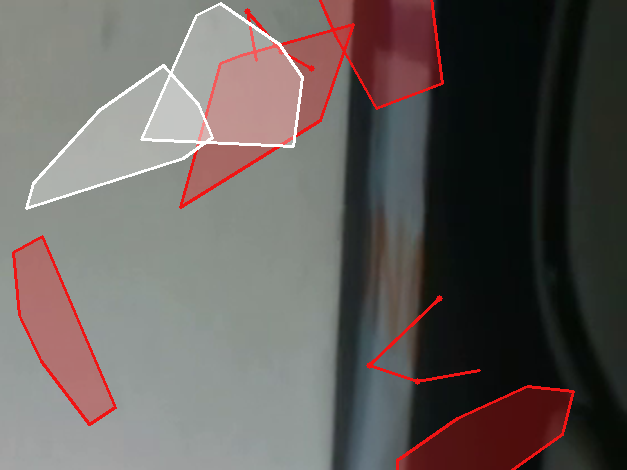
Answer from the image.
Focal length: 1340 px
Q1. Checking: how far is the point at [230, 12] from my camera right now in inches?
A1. Somewhere near 8.5 in.

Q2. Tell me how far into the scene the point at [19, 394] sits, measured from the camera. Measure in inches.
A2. 8.5 in from the camera.

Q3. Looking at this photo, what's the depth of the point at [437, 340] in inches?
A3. That's 7.6 in.

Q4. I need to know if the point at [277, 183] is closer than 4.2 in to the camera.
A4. nope

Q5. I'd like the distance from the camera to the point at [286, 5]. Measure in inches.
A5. I'd say 8.6 in.

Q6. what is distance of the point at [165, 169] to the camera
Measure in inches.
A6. Estimated at 8.5 in.

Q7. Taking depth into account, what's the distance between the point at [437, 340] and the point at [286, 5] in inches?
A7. It comes to 2.4 in.

